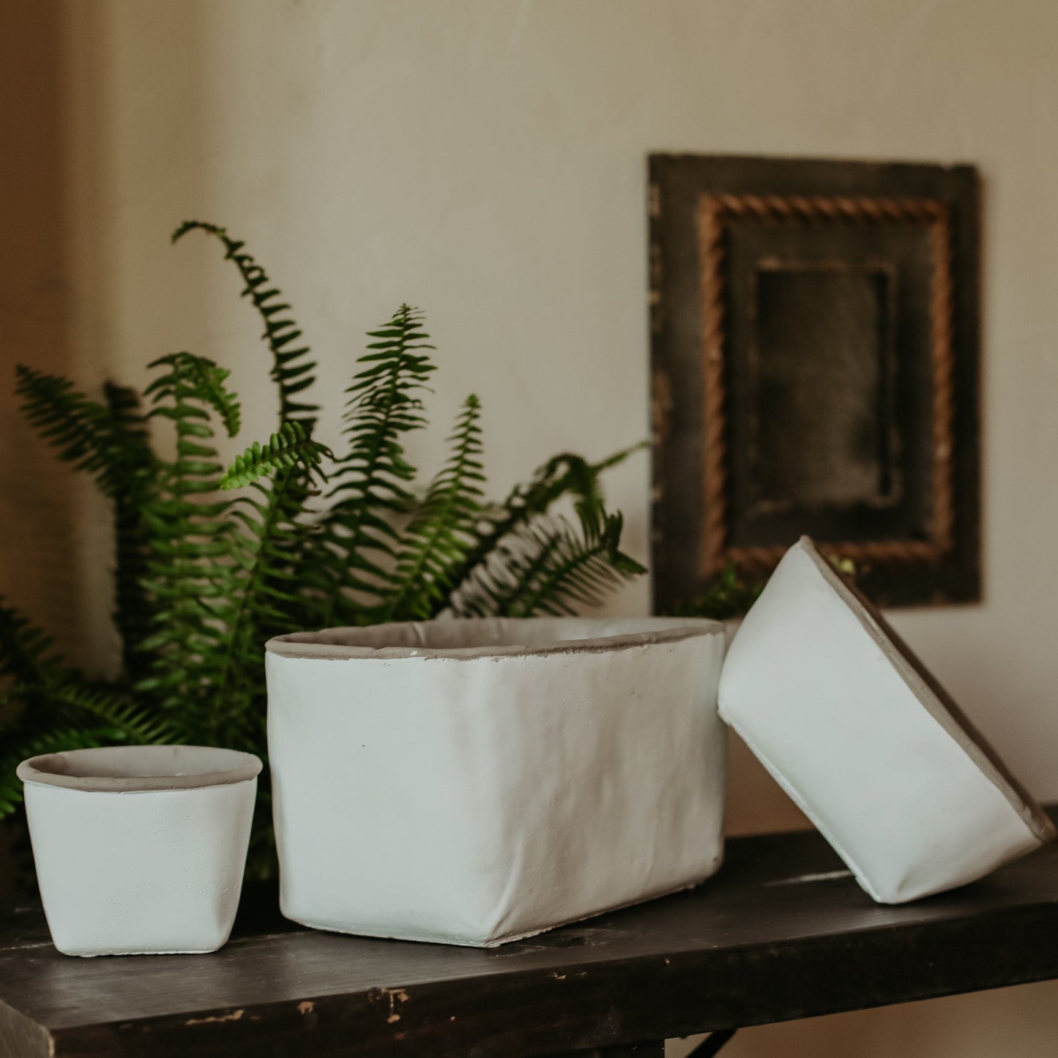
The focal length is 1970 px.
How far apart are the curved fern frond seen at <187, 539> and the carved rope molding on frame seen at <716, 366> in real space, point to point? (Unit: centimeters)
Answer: Approximately 38.5 cm.
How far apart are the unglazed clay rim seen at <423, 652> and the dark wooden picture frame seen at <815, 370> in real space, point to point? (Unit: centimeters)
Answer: Approximately 49.2 cm.
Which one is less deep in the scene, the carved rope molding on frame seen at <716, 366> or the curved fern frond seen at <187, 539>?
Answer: The curved fern frond is closer.
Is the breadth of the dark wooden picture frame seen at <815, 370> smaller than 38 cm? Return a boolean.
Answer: true
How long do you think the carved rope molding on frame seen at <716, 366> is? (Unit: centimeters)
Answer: I make the carved rope molding on frame seen at <716, 366> about 24.1 cm.
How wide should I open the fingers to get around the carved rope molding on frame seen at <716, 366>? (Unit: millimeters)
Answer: Around 168 mm across.
